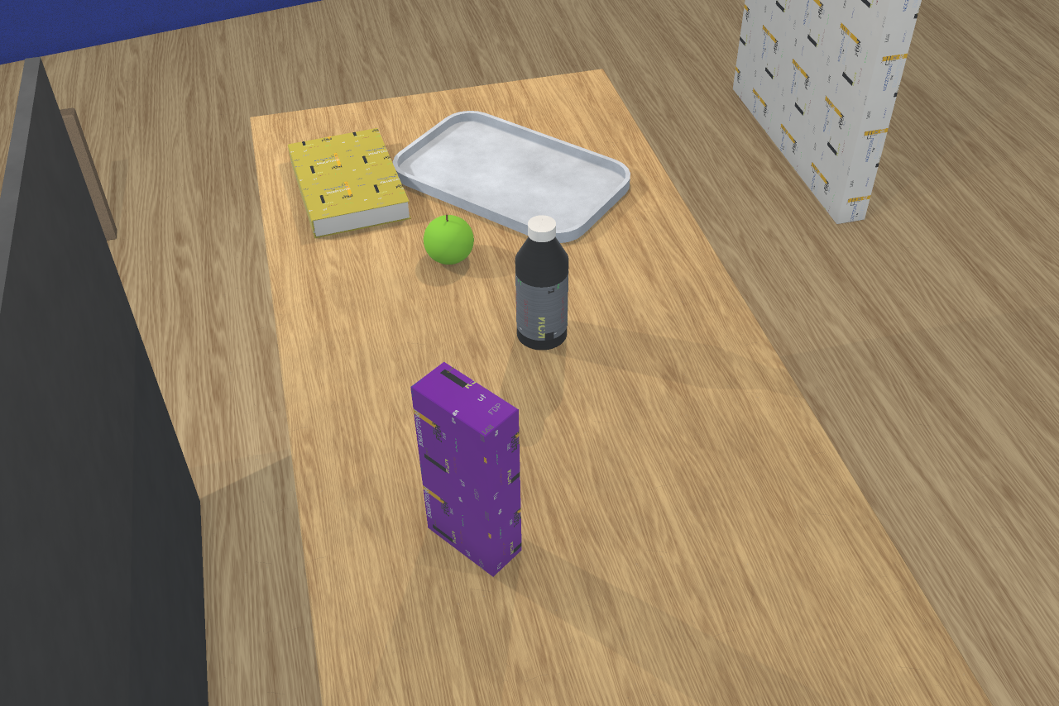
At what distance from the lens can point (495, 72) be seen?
3.33 meters

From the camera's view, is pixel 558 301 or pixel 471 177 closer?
pixel 558 301

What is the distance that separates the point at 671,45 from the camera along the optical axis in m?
3.45

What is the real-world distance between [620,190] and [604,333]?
0.26 m

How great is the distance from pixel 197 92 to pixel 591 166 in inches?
85.88

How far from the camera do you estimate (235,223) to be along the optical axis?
9.114 ft

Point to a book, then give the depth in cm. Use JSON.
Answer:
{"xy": [347, 183], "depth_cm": 139.6}

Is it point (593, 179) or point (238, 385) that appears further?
point (238, 385)

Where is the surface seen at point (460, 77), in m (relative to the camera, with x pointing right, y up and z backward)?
(-0.216, 0.861, -3.313)

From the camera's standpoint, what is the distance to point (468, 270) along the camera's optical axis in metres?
1.31

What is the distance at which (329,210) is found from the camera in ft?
4.44

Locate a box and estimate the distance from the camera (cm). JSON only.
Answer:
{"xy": [469, 466], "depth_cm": 89.6}

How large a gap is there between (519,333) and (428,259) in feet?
0.62

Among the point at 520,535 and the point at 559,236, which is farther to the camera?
the point at 559,236

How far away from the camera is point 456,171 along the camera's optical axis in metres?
1.46

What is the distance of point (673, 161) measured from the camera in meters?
2.97

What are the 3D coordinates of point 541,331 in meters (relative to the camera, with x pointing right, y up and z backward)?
(0.013, 0.024, -1.184)

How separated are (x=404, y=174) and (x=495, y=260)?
20.9 centimetres

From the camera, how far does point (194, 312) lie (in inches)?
99.43
